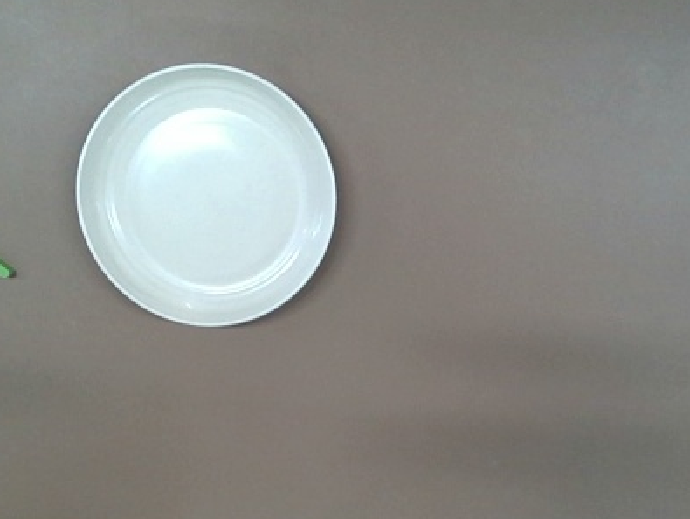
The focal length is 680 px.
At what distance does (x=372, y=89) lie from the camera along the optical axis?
53.9 cm

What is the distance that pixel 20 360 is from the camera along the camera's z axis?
1.832ft

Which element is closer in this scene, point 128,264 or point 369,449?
point 128,264

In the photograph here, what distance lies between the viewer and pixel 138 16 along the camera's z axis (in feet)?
1.724

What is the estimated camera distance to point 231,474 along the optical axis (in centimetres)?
57.7

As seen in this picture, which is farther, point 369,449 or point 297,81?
point 369,449

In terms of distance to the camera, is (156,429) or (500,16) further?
(156,429)

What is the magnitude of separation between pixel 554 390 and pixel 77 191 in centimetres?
42.1

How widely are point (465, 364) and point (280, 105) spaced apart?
25.9cm

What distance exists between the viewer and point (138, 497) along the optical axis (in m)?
0.578

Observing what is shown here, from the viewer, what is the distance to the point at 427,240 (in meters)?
0.556

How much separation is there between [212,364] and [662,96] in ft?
1.388

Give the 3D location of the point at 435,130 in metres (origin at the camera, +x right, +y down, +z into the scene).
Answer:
(0.071, -0.101, 0.545)

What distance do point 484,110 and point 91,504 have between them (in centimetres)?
47.2

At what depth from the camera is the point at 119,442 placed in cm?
57.1

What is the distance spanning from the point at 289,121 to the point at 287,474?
29.8cm

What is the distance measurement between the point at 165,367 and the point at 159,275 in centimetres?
8.0

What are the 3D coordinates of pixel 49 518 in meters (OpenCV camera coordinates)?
(-0.263, 0.230, 0.578)

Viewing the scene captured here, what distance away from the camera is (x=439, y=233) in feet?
1.823

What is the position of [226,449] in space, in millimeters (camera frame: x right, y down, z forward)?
(-103, 165, 574)

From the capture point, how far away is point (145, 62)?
53.0cm
